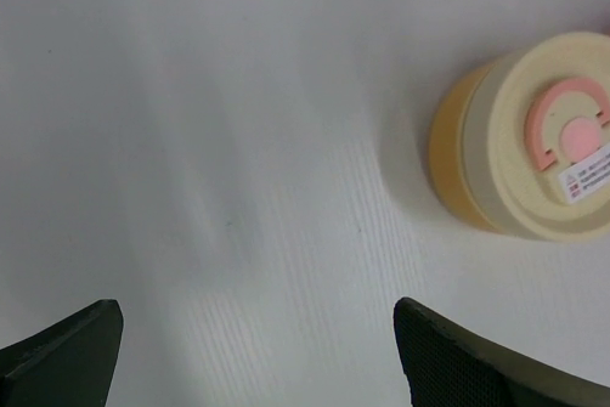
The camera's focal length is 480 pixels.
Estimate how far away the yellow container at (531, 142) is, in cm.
25.8
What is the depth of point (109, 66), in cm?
27.3
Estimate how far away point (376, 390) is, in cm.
32.6
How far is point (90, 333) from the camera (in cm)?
12.3
